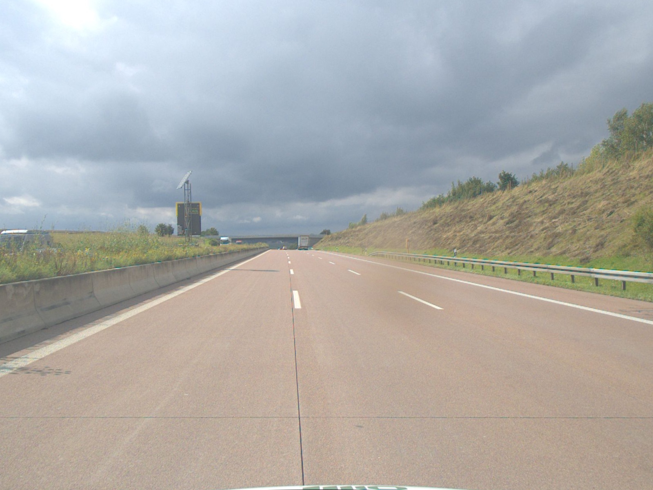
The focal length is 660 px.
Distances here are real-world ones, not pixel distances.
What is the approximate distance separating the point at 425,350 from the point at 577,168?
52022 mm

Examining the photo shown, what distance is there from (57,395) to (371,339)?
17.0 feet

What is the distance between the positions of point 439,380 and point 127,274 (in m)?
12.9

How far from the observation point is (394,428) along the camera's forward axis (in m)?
5.42

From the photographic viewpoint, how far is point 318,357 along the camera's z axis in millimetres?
8841

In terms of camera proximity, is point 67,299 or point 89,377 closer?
point 89,377

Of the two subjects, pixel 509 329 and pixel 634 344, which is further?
pixel 509 329

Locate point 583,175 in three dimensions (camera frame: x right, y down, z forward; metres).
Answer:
(20.93, -5.38, 53.78)

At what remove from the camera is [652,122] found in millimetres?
56710

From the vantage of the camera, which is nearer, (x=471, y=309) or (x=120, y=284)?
(x=471, y=309)

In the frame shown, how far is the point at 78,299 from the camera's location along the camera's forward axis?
45.7ft

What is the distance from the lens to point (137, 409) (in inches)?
237

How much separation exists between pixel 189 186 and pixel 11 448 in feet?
116

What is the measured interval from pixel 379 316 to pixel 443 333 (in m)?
2.78

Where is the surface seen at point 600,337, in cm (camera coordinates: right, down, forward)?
(462, 148, 1115)

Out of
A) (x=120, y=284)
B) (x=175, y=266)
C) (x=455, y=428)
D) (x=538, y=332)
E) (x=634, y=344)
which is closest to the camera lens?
(x=455, y=428)

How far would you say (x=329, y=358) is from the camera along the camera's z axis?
881cm

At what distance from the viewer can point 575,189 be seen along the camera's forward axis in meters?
51.4

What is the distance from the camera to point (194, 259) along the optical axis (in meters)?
31.9

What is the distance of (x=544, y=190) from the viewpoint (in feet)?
195

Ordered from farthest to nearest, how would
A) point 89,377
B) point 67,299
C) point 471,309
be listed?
point 471,309 → point 67,299 → point 89,377

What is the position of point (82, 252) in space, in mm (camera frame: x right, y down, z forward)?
(-6249, 176, 16804)

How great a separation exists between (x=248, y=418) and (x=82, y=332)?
6.15 m
